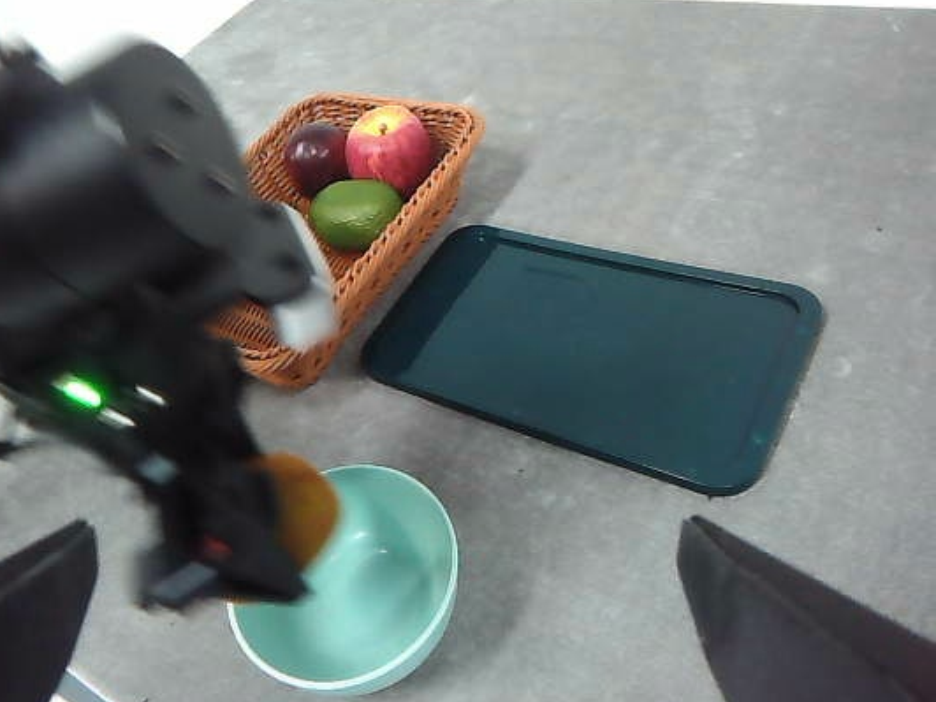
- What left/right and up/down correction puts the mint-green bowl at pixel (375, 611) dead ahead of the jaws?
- About 0.3 in to the left and 8.4 in down.
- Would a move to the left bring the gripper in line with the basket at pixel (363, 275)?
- yes
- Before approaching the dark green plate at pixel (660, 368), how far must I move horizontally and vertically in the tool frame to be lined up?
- In the end effector's frame, pointing the fingers straight at the dark green plate at pixel (660, 368) calls for a shift of 6.7 in to the right and 4.5 in down.
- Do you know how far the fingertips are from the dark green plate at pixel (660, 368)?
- 16.0 in in a straight line.
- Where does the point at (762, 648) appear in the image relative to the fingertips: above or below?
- The point at (762, 648) appears below the fingertips in the image.
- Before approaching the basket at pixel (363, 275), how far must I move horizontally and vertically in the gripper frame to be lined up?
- In the tool frame, pointing the fingers straight at the basket at pixel (363, 275) calls for a shift of 0.7 in to the left and 2.9 in down.
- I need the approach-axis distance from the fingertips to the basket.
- 16.5 in along the approach axis.
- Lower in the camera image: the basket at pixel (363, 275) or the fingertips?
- The fingertips are lower in the camera image.
